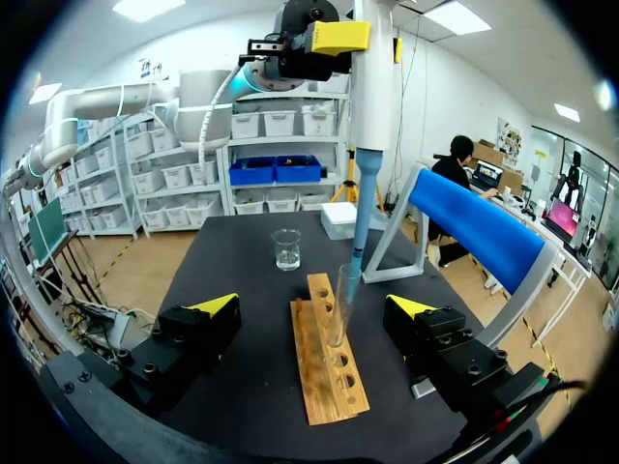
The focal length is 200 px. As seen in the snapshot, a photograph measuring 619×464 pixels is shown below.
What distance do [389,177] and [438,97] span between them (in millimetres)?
1486

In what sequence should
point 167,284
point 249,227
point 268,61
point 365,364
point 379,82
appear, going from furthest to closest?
point 167,284 > point 249,227 > point 365,364 > point 268,61 > point 379,82

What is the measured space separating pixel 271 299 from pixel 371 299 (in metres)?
0.212

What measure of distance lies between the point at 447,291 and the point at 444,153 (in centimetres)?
294.6

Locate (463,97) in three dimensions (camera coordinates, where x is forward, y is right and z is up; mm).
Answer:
(2054, 2354, 2027)

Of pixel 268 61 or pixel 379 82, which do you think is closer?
pixel 379 82

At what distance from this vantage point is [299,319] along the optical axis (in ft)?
1.060

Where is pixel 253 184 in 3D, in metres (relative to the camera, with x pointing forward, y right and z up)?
(1.800, -0.550, 0.388)

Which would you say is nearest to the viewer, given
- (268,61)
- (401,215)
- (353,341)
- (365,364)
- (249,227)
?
(268,61)

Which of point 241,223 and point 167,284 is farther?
point 167,284

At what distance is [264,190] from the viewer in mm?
2193

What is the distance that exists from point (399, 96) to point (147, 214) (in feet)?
10.917

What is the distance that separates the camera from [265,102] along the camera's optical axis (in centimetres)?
184.4

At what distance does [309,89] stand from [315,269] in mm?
1752

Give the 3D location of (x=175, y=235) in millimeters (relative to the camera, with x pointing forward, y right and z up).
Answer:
(1981, -1602, -105)

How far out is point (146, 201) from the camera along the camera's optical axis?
1892 mm

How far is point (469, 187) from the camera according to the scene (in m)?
1.185

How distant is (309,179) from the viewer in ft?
6.015

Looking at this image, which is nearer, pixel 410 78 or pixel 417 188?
pixel 417 188

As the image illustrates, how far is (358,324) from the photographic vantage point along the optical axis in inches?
13.68

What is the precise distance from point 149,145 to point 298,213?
6.266 ft

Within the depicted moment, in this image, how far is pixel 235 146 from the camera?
6.897ft

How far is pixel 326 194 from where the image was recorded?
2.318 metres
